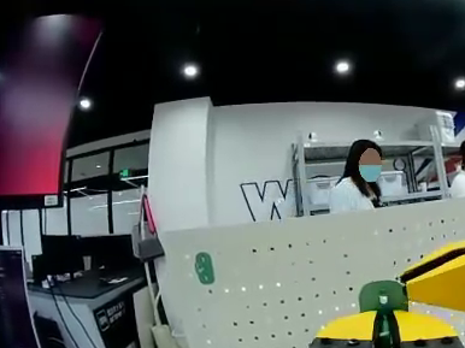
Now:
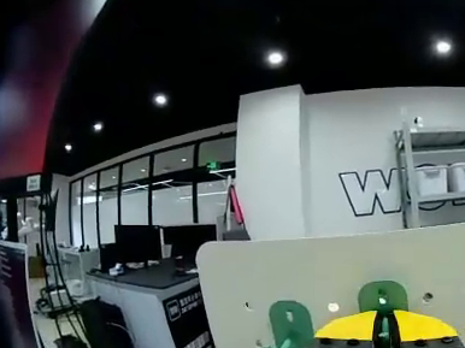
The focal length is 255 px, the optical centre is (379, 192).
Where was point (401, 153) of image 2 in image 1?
[297, 165]
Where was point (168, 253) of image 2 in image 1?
[88, 265]
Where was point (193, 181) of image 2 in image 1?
[108, 189]
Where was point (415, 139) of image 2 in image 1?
[308, 152]
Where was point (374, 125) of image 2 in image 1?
[273, 138]
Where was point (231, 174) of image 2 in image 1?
[143, 182]
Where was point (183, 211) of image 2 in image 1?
[99, 220]
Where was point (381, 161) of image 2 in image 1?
[278, 173]
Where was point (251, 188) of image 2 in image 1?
[162, 197]
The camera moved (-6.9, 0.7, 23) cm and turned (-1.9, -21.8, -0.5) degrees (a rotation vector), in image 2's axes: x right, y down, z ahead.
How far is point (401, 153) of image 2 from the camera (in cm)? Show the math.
Match in image 1: (297, 165)
Lens distortion: small
With the camera's turn undone = (297, 165) rotated by (1.9, 21.8, 0.5) degrees = (397, 157)
Parallax in x = 397 - 401 = -4 px, too small to triangulate
Depth by eye ≈ 256.4 cm
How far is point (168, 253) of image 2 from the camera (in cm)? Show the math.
Match in image 1: (88, 265)
Lens distortion: too large to triangulate
Depth by eye ≈ 254.7 cm
